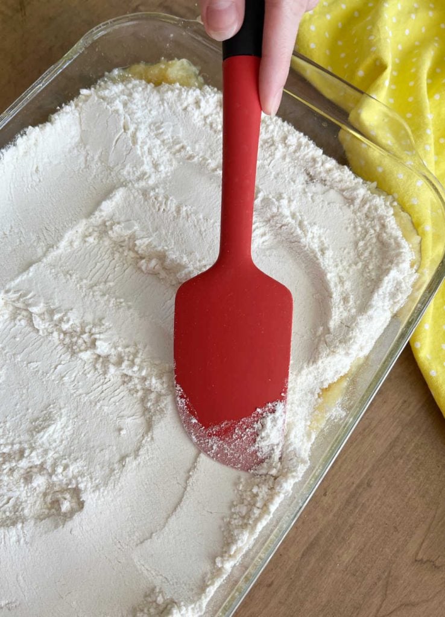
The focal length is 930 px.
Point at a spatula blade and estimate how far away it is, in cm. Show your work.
Location: (231, 358)
Endpoints: (226, 464), (235, 270)
Apparent size = √((235 - 226)² + (464 - 270)²) = 194 px
Real size ≈ 9.5 cm
Distance = focal length · real size / apparent size = 930 · 9.5 / 194 = 45.5 cm
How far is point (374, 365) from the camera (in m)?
0.468
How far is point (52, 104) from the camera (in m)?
0.506
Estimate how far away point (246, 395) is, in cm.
44.9
